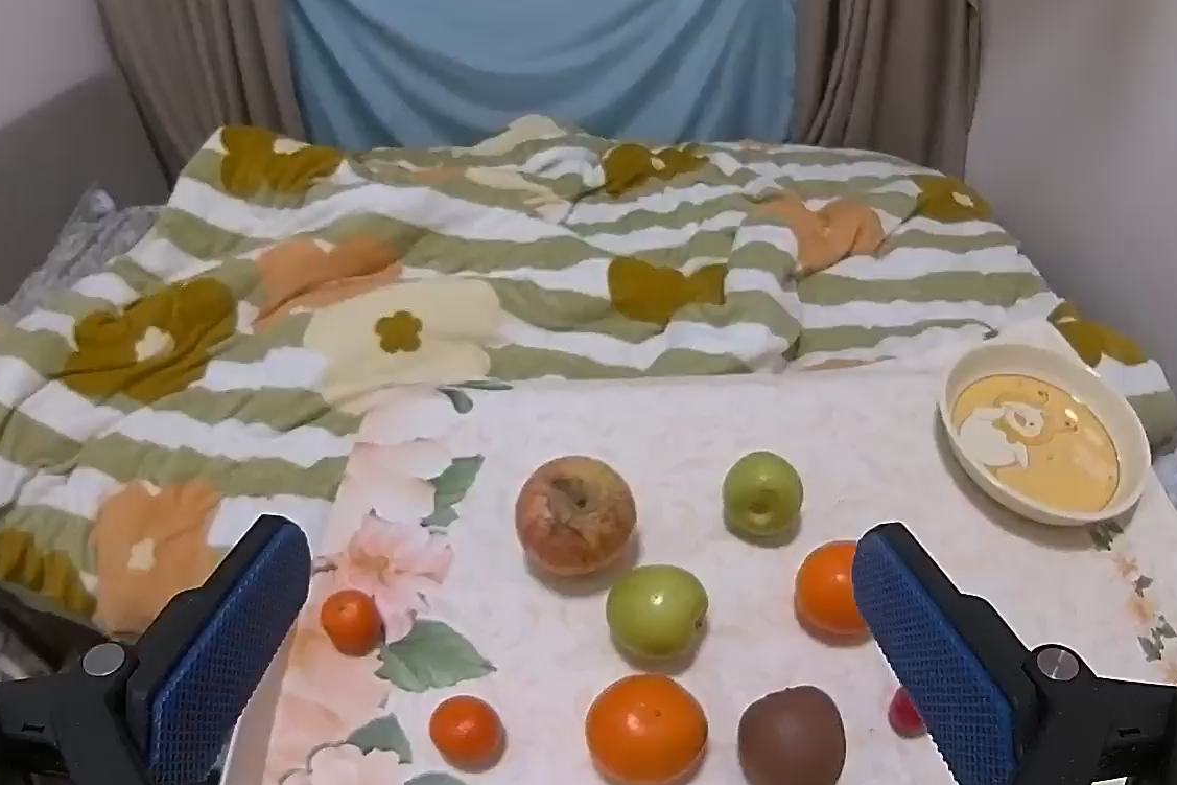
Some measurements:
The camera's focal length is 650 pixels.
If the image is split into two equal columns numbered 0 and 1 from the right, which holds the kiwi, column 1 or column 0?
column 0

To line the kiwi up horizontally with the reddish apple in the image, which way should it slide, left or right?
left

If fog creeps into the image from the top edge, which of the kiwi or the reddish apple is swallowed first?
the reddish apple

